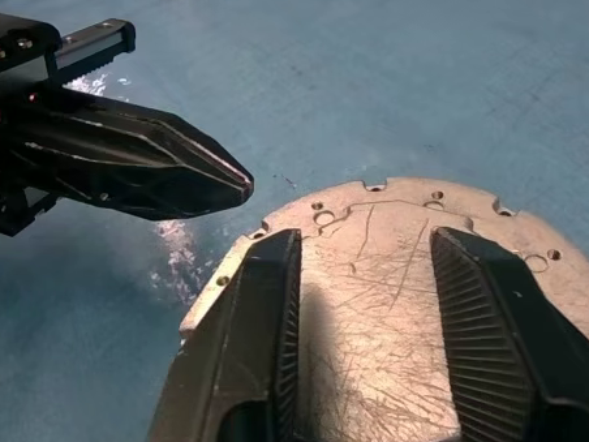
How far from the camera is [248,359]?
0.217ft

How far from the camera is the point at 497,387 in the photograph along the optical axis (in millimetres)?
71

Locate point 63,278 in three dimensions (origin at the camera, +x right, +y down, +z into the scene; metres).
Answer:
(-0.083, 0.020, 0.188)

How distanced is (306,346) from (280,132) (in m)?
0.133

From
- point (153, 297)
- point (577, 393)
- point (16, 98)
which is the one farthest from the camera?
point (153, 297)

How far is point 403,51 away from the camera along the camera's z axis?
0.239 metres

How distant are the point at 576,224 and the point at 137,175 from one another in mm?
126

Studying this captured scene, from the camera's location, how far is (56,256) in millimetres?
195

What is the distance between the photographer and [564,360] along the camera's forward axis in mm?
65

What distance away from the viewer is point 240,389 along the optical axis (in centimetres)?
6.3

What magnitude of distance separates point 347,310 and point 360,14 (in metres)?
0.214

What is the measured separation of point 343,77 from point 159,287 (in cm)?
12.8

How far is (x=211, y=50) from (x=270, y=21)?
0.039m

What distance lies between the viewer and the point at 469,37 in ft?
0.771

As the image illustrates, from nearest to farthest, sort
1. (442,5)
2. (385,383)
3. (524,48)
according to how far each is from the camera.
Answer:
(385,383)
(524,48)
(442,5)

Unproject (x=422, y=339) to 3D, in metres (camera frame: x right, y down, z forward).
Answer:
(0.023, 0.021, 0.094)

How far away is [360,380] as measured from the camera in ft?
0.309

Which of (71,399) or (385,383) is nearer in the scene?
(385,383)

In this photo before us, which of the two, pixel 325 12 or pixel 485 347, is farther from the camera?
pixel 325 12

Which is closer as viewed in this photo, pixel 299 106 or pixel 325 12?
pixel 299 106

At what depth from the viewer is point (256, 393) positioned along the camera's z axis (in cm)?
6.3

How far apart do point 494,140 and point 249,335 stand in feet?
0.485

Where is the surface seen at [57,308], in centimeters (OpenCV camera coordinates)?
(-8.1, 3.0, 18.0)
